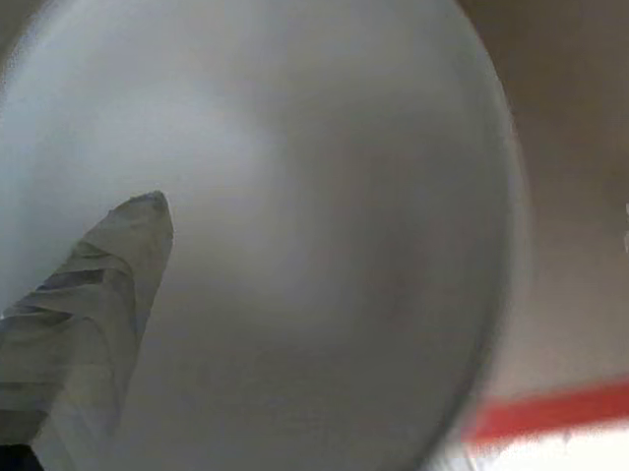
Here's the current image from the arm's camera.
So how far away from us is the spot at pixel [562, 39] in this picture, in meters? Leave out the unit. 0.15
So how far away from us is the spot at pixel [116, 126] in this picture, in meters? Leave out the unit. 0.15
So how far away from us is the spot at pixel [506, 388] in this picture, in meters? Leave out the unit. 0.15
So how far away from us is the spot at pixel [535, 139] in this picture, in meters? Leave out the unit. 0.15
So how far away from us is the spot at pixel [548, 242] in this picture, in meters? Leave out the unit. 0.15
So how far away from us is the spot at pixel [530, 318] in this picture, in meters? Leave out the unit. 0.15
